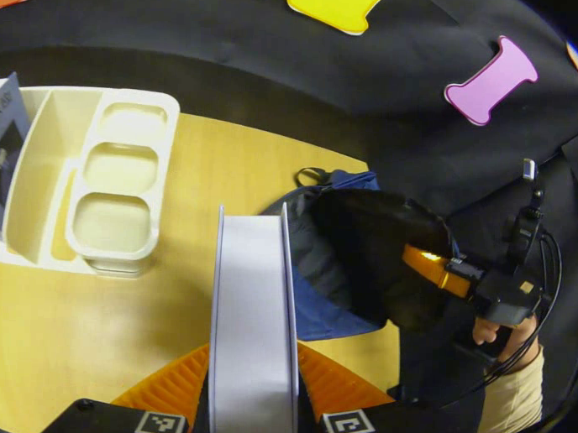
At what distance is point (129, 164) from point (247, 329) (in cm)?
26.2

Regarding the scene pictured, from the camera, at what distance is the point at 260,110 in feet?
1.680

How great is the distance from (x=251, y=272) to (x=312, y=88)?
451 millimetres

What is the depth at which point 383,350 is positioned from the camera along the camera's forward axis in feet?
1.770

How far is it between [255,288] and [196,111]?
1.648ft

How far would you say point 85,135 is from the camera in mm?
295

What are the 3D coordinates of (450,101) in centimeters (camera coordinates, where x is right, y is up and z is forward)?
(36.0, 28.9, 45.1)

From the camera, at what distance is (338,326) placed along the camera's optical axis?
0.460 metres

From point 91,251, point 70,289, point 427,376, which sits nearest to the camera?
point 91,251

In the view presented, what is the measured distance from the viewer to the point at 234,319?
109mm

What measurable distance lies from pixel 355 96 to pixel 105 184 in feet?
1.532

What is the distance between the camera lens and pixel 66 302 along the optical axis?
0.270 metres

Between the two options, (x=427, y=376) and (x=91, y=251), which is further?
(x=427, y=376)

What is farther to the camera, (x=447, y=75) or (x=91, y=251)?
(x=447, y=75)

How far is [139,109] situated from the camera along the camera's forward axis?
26.9cm

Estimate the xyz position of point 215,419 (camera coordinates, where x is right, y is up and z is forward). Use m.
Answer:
(-0.026, -0.092, 0.074)

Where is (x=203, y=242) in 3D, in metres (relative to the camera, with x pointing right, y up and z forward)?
(-0.145, -0.050, 0.435)

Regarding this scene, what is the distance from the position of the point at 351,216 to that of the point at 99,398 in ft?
1.726

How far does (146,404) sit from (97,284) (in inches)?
13.49

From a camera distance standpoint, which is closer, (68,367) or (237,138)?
(68,367)

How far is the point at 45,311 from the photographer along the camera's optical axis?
24.3cm

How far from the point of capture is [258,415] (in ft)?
0.255

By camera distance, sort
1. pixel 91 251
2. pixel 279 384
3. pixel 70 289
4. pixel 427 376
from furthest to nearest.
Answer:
pixel 427 376, pixel 70 289, pixel 91 251, pixel 279 384
